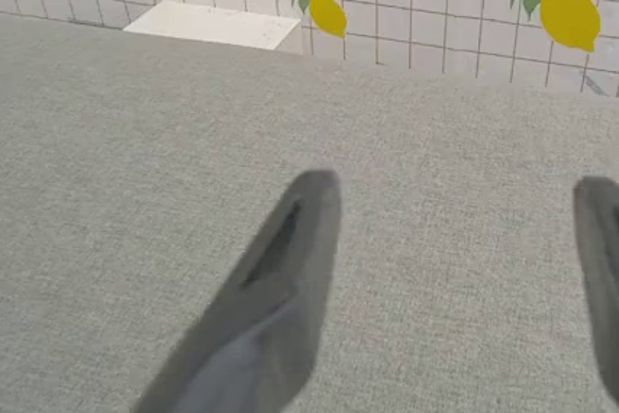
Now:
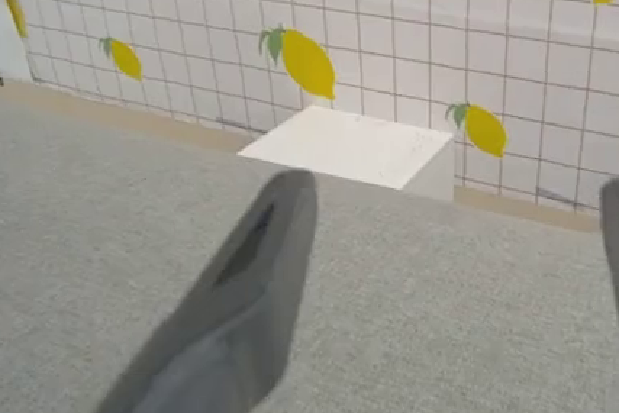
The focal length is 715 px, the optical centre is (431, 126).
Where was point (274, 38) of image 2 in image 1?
out of view
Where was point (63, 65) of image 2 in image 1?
out of view
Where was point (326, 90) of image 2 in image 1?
out of view
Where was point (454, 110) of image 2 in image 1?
out of view
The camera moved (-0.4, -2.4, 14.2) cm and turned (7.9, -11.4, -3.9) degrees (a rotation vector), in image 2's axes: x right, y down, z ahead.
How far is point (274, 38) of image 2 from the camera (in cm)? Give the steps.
Same point in image 1: out of view, so can't triangulate
Depth by eye ≈ 95.6 cm
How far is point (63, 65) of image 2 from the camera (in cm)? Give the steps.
Same point in image 1: out of view, so can't triangulate
Depth by eye ≈ 116.0 cm
